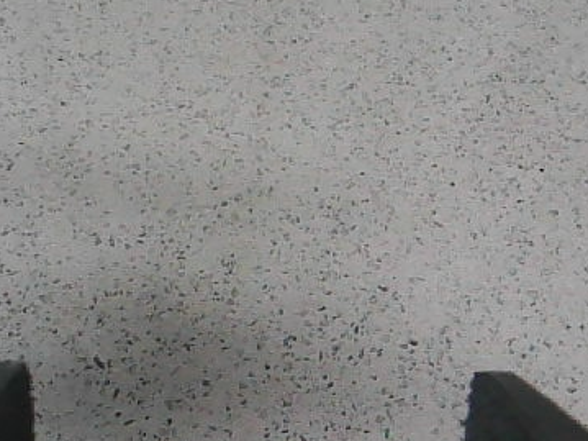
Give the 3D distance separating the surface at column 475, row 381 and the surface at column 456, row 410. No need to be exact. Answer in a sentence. A string stretched from the surface at column 475, row 381 to the surface at column 456, row 410 would measure 19 centimeters.
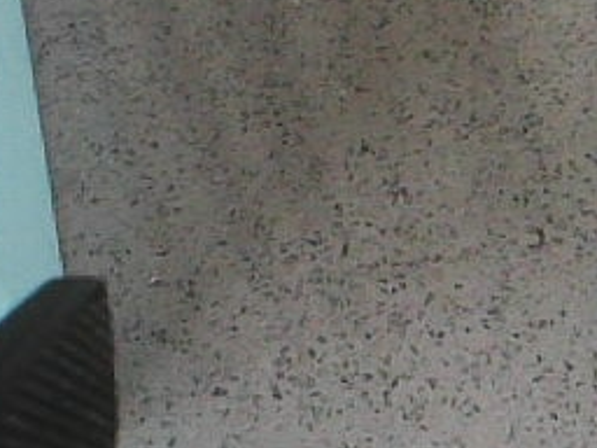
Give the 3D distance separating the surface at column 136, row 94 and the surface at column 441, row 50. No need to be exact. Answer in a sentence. A string stretched from the surface at column 136, row 94 to the surface at column 441, row 50 would measure 11 centimeters.
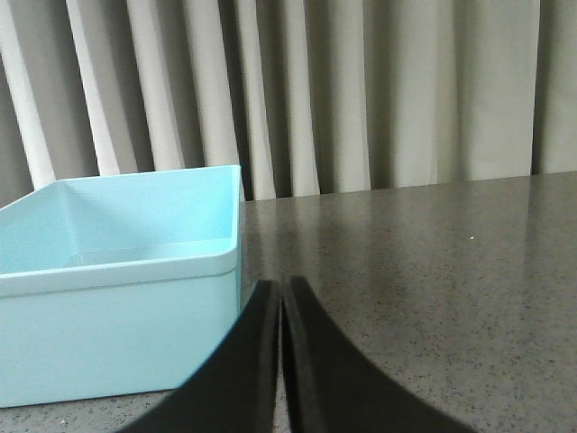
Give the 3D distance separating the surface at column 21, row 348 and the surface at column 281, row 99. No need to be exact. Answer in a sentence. A string stretched from the surface at column 21, row 348 to the surface at column 281, row 99 would measure 57 centimeters.
